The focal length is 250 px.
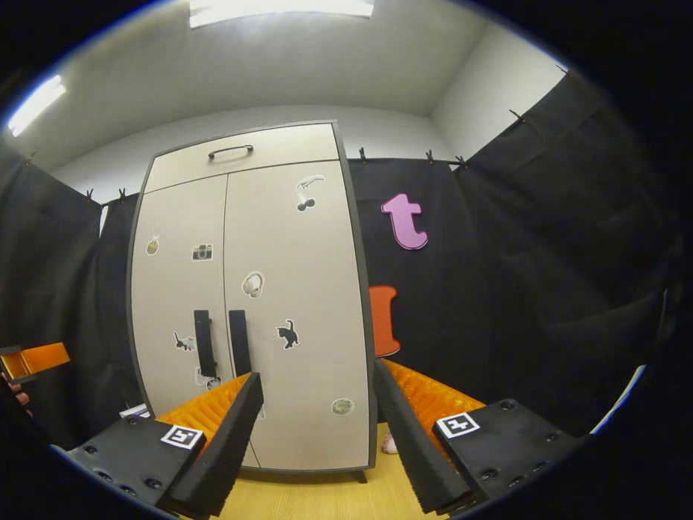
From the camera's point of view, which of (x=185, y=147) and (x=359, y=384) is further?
(x=185, y=147)

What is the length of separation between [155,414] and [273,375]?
14.57 inches

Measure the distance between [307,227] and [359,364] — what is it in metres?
0.310

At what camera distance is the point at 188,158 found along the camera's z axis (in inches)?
19.38

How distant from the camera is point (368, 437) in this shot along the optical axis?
0.360m

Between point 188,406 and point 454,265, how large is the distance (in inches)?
42.48

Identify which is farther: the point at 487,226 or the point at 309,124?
the point at 487,226

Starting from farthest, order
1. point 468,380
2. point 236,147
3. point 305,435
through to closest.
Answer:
point 468,380 > point 236,147 > point 305,435

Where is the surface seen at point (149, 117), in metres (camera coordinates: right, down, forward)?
(-1.687, -1.540, 1.215)

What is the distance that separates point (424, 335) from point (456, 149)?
1.736 m

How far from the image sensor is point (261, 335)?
15.66 inches

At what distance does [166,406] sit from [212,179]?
0.635 metres

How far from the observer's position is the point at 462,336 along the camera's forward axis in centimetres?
91.4

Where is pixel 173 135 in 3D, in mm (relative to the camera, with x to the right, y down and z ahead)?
(-1393, -1232, 1358)

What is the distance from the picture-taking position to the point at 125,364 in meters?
0.644

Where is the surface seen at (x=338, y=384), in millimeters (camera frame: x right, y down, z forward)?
(-7, 257, 386)

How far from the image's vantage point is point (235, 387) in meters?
0.117

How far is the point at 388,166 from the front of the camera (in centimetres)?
114.0

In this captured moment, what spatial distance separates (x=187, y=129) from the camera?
1.411m

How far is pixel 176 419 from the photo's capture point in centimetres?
6.4

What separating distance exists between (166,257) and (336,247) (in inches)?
14.64

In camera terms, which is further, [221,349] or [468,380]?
[468,380]

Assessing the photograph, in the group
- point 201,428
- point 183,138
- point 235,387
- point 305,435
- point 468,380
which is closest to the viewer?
point 201,428
